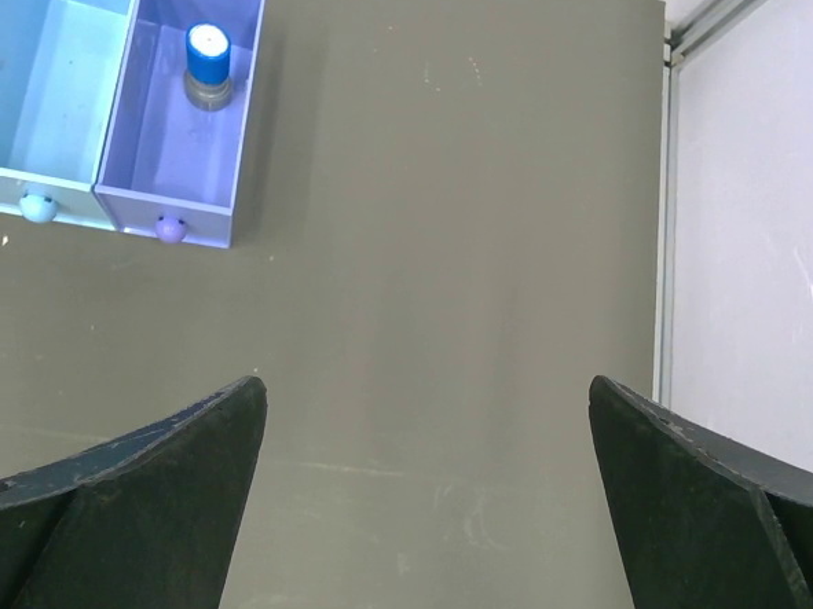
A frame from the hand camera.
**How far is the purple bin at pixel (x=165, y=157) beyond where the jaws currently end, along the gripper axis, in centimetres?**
approx. 25.8 cm

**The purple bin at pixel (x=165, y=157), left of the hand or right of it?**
left

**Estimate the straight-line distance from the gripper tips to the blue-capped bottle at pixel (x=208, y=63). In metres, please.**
approx. 0.314 m

